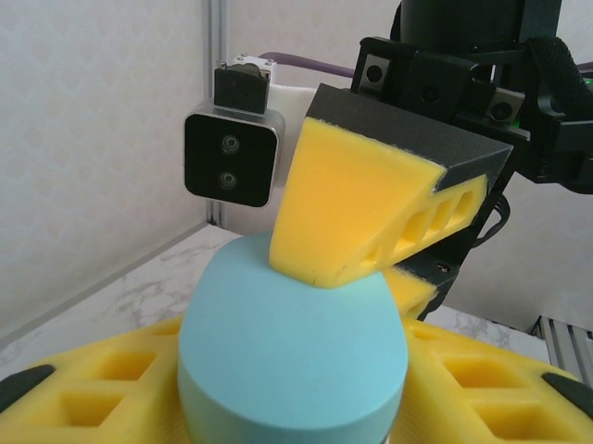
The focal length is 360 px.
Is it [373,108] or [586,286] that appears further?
[586,286]

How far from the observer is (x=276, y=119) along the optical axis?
0.160 meters

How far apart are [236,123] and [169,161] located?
63.6 cm

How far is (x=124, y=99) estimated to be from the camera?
59.9 cm

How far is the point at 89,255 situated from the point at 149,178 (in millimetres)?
180

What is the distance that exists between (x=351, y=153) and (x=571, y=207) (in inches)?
26.43

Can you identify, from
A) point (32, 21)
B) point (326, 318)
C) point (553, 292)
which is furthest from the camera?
point (553, 292)

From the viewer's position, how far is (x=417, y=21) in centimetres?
16.8

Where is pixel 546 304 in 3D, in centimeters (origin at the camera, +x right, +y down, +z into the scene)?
(46.1, 15.2, 65.6)

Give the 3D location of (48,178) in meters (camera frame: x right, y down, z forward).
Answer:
(-0.355, -0.062, 0.521)

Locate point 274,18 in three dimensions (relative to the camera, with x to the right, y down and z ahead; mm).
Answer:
(-35, -376, 668)

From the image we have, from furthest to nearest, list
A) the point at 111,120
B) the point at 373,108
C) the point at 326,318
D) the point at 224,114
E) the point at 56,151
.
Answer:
the point at 111,120
the point at 56,151
the point at 224,114
the point at 373,108
the point at 326,318

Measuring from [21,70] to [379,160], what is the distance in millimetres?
551

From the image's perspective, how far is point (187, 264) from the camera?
2.333ft

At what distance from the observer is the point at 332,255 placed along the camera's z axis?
0.070 m

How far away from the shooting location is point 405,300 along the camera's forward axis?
116mm

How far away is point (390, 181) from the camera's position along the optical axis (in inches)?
2.75

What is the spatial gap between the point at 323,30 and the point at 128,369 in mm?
685

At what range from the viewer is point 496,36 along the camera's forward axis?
0.162 metres

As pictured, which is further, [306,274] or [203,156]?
[203,156]

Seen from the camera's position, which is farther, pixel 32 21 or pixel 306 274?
pixel 32 21

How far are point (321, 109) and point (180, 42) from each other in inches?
27.57

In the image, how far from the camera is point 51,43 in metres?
0.473
